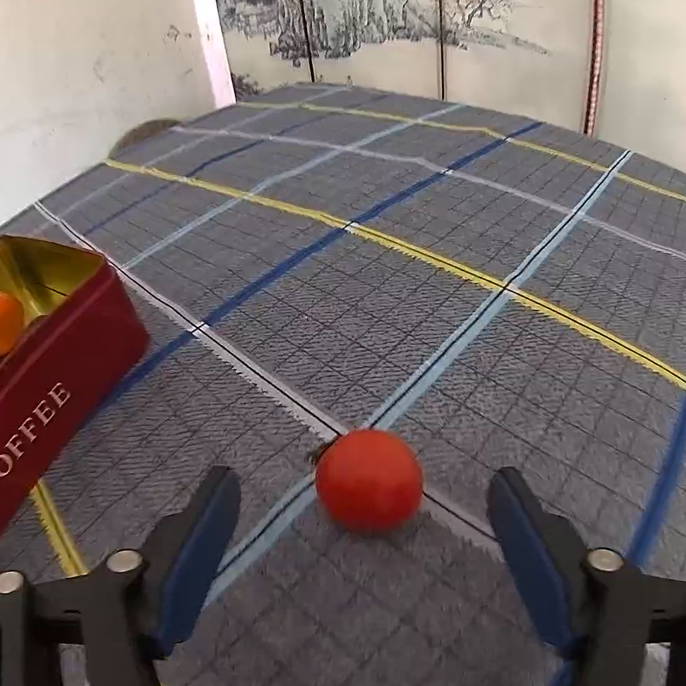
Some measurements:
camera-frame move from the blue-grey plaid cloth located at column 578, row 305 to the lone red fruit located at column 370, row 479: 0.102 m to the left, 0.059 m down and 0.075 m back
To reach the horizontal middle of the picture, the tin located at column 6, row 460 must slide right.
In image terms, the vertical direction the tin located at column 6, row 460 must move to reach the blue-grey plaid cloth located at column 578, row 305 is up.
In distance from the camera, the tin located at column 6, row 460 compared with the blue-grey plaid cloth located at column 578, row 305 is closer.
